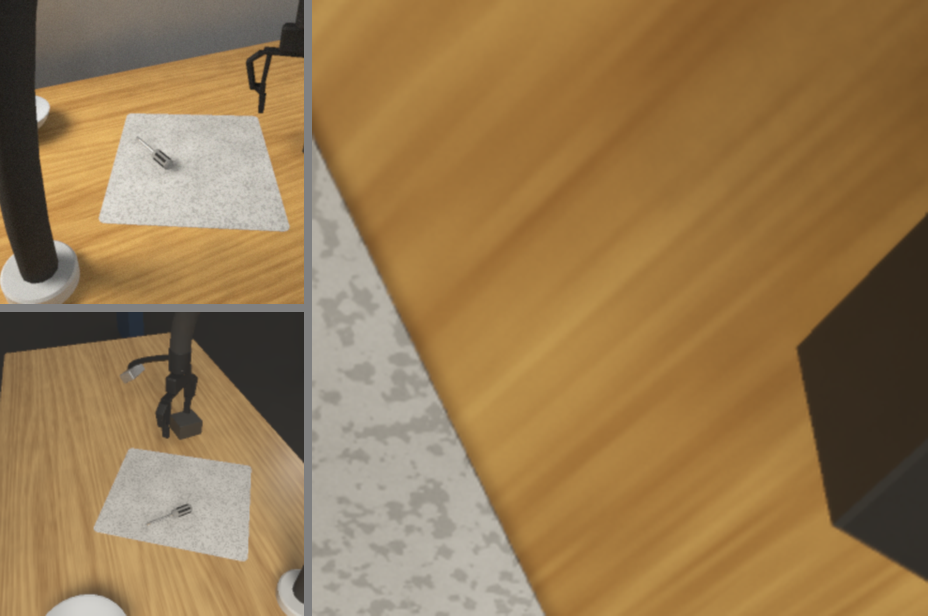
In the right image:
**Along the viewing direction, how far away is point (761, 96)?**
Roughly 178 millimeters.

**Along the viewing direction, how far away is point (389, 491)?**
Roughly 217 millimeters.

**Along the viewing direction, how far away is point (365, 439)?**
Roughly 211 millimeters.

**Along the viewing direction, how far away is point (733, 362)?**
Roughly 203 millimeters.

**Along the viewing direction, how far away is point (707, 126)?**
Roughly 181 millimeters.

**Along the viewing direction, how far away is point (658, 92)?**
Roughly 178 millimeters.

